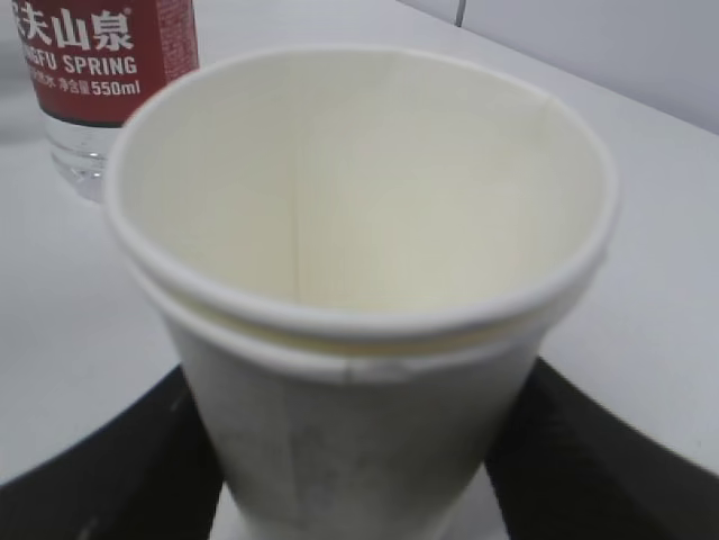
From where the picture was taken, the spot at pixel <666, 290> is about 22 cm away.
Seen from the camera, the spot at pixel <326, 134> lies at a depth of 10 cm.
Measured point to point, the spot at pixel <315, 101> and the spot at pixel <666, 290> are 18 cm apart.
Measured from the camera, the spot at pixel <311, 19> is 47 cm away.
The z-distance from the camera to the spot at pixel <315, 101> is 10 cm.
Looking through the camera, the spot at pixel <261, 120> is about 9 cm away.
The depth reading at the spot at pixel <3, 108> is 30 cm.
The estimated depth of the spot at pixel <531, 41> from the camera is 43 cm.
